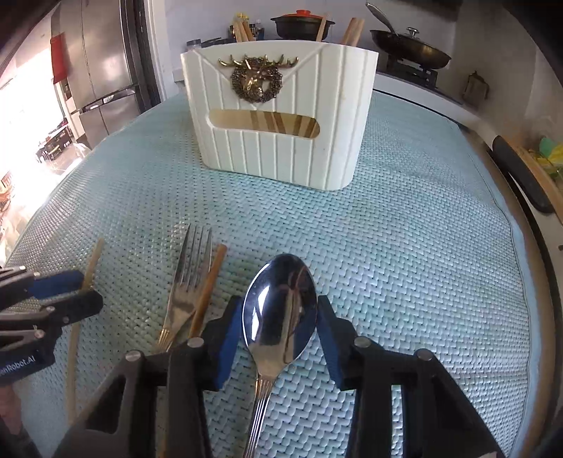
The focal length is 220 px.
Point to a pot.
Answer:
(302,23)

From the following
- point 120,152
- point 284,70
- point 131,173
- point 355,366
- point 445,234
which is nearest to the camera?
point 355,366

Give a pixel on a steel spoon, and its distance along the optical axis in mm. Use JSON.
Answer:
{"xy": [279, 303], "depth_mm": 112}

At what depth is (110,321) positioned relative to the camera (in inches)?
4.50

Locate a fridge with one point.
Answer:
(101, 71)

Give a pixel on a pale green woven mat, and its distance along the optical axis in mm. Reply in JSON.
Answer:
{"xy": [404, 265], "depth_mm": 141}

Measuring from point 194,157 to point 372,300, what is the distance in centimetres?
23.6

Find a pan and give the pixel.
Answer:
(412, 50)

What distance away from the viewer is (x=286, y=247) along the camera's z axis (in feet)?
0.495

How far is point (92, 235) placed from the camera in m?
0.163

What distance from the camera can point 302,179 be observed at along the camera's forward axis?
0.596 feet

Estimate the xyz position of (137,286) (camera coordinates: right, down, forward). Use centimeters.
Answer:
(-10.3, 3.2, 13.2)

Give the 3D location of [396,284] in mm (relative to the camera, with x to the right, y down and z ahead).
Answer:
(82, 28, 132)

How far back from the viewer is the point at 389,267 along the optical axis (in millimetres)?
140

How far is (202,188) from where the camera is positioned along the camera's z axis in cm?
19.4

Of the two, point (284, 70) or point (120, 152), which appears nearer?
point (284, 70)

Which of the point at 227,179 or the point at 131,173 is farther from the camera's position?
the point at 131,173

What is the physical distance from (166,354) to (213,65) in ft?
0.603

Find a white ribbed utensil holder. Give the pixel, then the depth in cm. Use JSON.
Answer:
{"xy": [281, 116], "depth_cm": 14.1}

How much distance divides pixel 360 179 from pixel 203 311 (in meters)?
0.184

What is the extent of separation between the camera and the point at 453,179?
0.209 metres

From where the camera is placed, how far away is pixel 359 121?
0.433 ft

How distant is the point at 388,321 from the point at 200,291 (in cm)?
12.1
